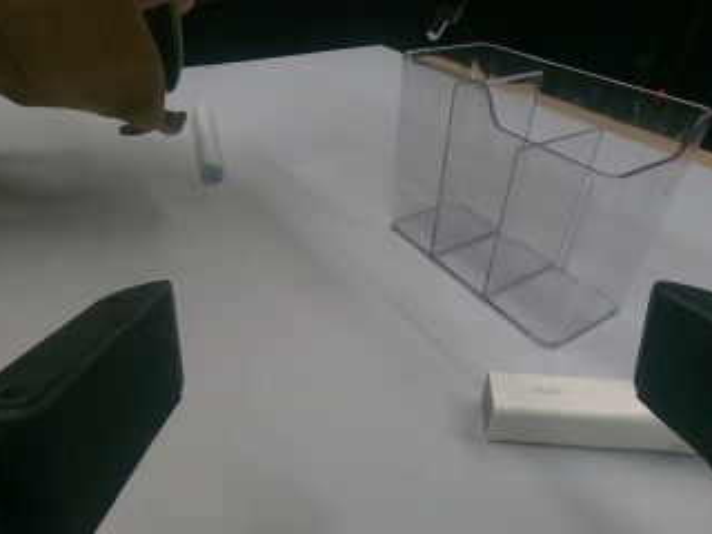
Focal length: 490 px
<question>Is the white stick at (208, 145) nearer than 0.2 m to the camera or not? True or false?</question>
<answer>False</answer>
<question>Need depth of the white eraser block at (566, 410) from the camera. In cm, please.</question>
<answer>~16.8 cm</answer>
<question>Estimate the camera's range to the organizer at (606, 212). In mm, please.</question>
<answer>~177 mm</answer>
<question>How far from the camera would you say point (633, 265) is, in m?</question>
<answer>~0.220 m</answer>
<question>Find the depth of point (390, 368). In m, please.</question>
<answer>~0.208 m</answer>
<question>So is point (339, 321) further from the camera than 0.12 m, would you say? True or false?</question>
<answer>True</answer>
